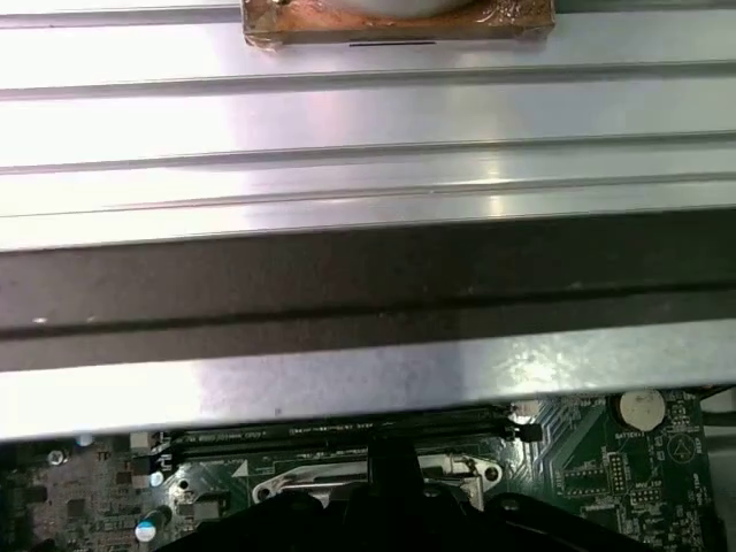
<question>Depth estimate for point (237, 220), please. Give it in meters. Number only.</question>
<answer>0.227</answer>
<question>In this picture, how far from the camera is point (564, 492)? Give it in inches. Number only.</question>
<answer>7.5</answer>
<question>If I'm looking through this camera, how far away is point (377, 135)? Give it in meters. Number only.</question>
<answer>0.231</answer>
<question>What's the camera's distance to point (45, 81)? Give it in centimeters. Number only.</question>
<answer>21.8</answer>
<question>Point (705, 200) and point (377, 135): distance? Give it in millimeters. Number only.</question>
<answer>180</answer>
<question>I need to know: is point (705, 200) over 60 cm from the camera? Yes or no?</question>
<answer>No.</answer>
